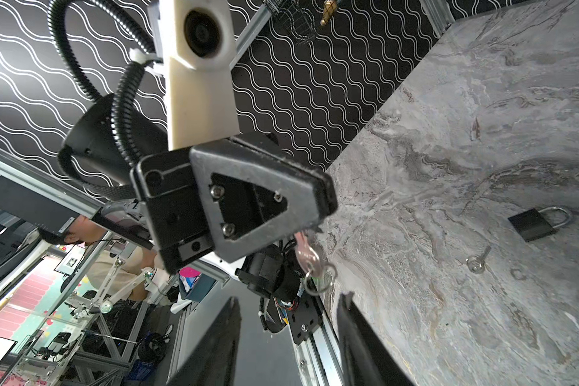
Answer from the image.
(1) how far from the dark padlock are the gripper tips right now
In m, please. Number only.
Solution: 0.341
